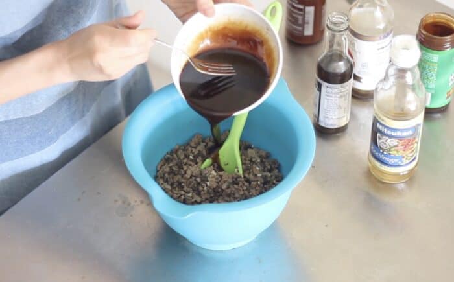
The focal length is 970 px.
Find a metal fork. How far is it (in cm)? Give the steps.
Location: (203, 63)
Edge pixels: (154, 40), (234, 74)
Apparent size = sqrt((234 - 154)^2 + (74 - 40)^2) = 87 px
True size: about 10.4 cm
Distance = focal length * true size / apparent size = 970 * 10.4 / 87 = 116.0 cm
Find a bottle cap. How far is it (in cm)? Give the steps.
Location: (405, 51)
Edge pixels: (403, 35), (407, 67)
Apparent size = sqrt((407 - 403)^2 + (67 - 35)^2) = 32 px
True size: about 3.8 cm
Distance = focal length * true size / apparent size = 970 * 3.8 / 32 = 115.2 cm
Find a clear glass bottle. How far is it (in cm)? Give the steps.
Location: (398, 115)
Edge pixels: (390, 181), (407, 35)
Apparent size = sqrt((407 - 390)^2 + (181 - 35)^2) = 147 px
True size: about 17.9 cm
Distance = focal length * true size / apparent size = 970 * 17.9 / 147 = 118.1 cm
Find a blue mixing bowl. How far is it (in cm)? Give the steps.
Location: (259, 131)
Edge pixels: (125, 159), (309, 166)
Apparent size = sqrt((309 - 125)^2 + (166 - 159)^2) = 184 px
True size: about 22.0 cm
Distance = focal length * true size / apparent size = 970 * 22.0 / 184 = 116.0 cm
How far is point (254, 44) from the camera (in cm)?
116.7
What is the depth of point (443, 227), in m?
1.171
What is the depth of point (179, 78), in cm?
113.5
